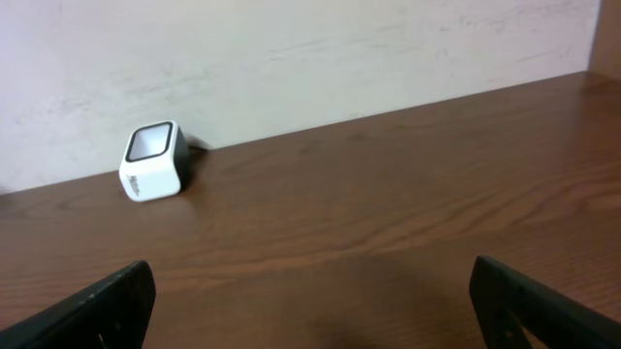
So how far away from us is pixel [166, 279] in this picture?
A: 13.6 in B: 7.7 in
-> A
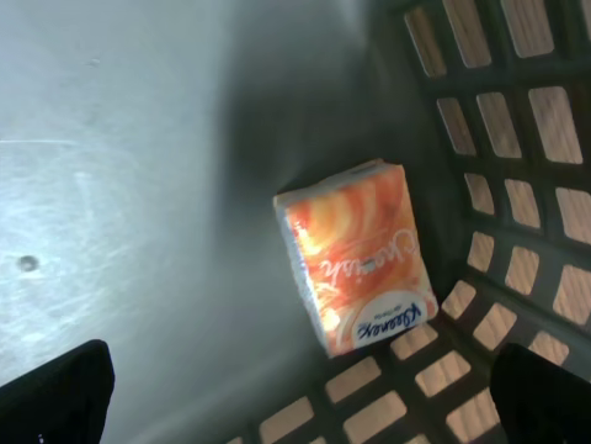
So how far away from us is pixel [14, 93] in this picture?
A: 5.8 in B: 10.3 in
-> A
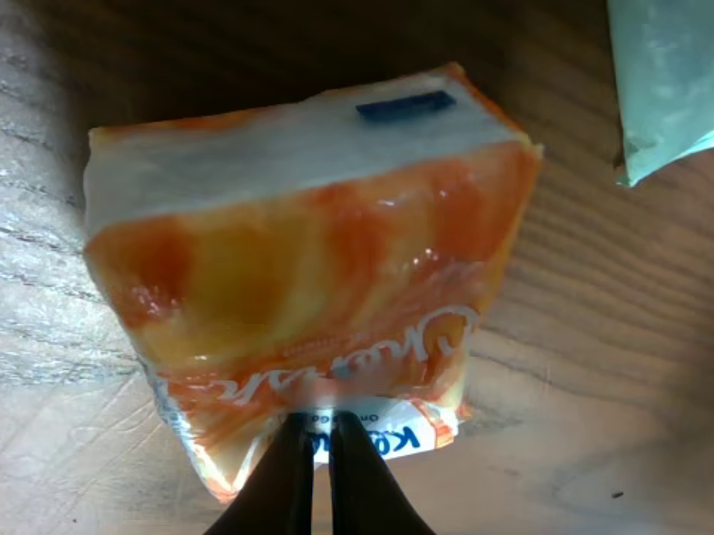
So how far away from us is pixel [574, 382] in this picture?
A: 5.9 in B: 4.1 in C: 2.8 in
-> A
